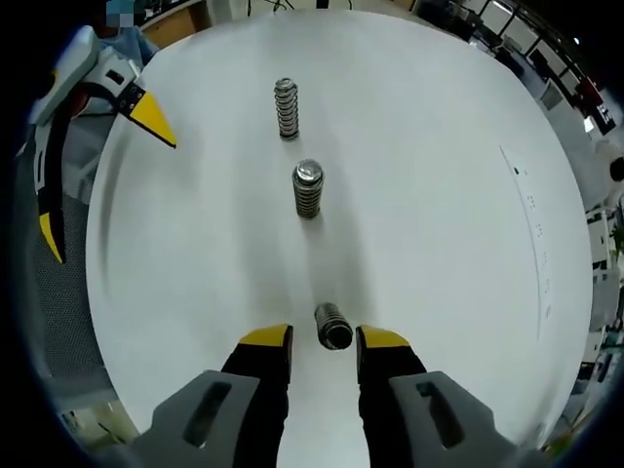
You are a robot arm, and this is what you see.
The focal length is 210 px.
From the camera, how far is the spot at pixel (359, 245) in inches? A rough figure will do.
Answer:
6 in
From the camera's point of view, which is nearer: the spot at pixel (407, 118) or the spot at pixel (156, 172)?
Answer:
the spot at pixel (156, 172)
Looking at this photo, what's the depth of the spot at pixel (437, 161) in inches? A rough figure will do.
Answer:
7 in
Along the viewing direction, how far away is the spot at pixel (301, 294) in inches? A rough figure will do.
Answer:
6 in
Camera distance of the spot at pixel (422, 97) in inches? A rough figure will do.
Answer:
7 in
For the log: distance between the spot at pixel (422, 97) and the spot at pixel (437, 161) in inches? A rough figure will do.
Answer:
4 in
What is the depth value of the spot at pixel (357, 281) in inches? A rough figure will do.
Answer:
6 in
